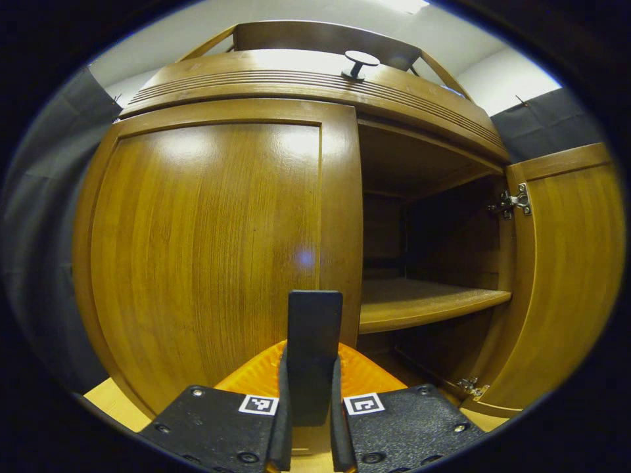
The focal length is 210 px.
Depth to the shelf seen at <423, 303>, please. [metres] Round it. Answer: 0.23
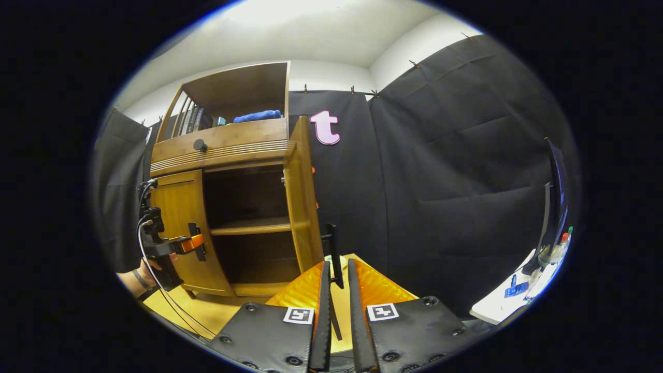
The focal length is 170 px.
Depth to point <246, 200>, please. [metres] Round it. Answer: 0.77
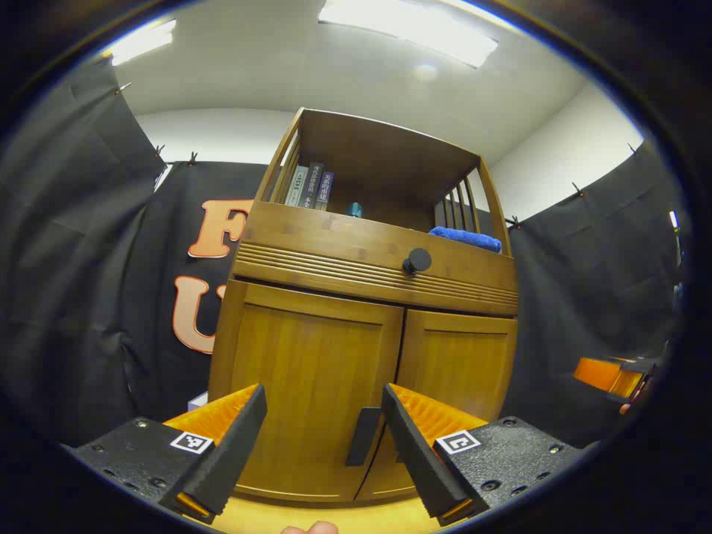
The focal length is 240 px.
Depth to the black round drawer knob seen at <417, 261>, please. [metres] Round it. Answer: 0.36
